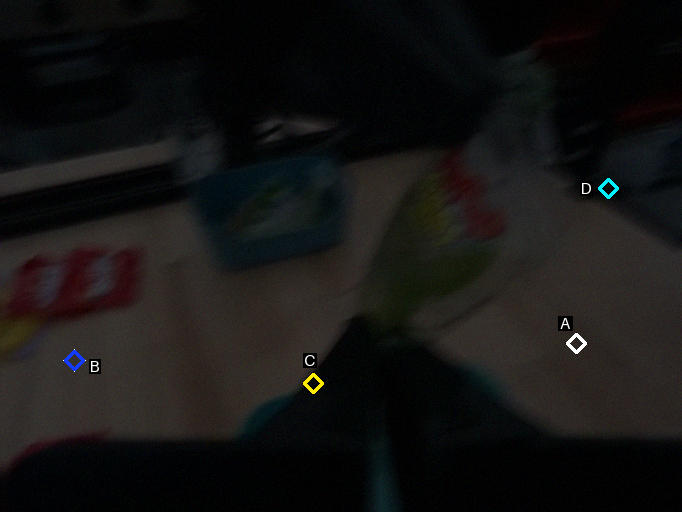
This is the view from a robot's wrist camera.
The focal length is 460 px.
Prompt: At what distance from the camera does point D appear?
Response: 20.8 inches.

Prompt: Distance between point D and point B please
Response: 22.4 inches.

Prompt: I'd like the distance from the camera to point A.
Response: 14.5 inches.

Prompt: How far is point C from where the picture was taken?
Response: 2.8 inches.

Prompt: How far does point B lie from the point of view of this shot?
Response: 14.5 inches.

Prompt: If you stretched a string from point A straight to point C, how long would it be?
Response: 14.0 inches.

